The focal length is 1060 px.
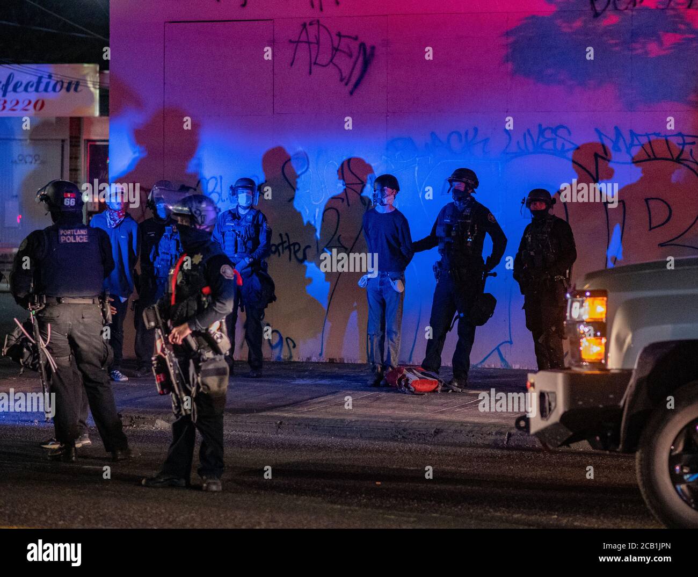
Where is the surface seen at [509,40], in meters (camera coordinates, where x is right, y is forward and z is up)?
(1.92, 12.68, 2.98)

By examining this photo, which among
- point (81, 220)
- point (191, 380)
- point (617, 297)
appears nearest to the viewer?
point (617, 297)

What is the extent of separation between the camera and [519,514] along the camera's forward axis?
20.3ft

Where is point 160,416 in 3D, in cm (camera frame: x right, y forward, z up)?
(-171, 959, -116)

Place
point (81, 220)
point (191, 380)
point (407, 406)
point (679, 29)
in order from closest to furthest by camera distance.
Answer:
point (191, 380) → point (81, 220) → point (407, 406) → point (679, 29)

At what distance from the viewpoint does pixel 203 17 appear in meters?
13.5

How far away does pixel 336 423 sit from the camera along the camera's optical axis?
9281mm

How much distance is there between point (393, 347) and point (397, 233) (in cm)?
126

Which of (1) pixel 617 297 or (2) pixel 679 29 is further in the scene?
(2) pixel 679 29

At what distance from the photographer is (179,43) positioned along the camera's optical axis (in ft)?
44.5

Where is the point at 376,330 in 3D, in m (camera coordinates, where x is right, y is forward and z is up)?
(0.30, 11.62, -0.46)

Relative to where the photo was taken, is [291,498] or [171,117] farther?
[171,117]

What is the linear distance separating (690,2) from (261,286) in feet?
19.6

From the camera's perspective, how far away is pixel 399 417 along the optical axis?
31.2 feet

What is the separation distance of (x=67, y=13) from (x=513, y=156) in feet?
39.1

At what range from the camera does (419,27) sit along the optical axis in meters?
12.9

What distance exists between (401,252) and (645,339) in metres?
6.04

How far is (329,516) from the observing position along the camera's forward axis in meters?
6.15

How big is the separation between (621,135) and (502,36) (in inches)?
72.5

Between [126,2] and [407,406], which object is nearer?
[407,406]

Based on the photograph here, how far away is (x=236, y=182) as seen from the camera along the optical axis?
39.8 ft

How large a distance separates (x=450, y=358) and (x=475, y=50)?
3.76 meters

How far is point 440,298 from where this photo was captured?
37.3 ft
